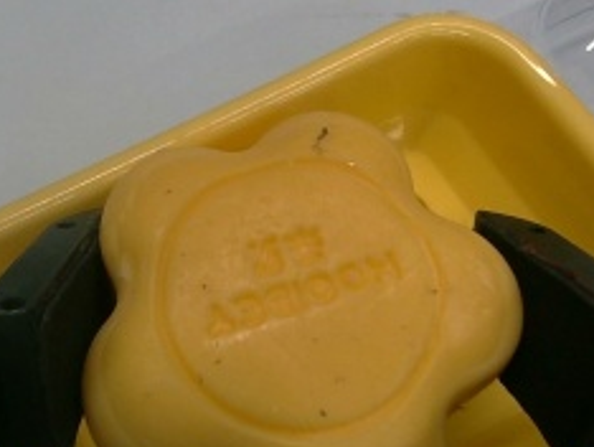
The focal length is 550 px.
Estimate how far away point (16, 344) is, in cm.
6.4
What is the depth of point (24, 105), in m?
0.150
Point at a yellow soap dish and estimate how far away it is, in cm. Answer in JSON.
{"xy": [491, 102], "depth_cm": 11.2}
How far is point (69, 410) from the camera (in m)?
0.071
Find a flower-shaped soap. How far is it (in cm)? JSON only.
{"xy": [298, 321], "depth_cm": 6.1}
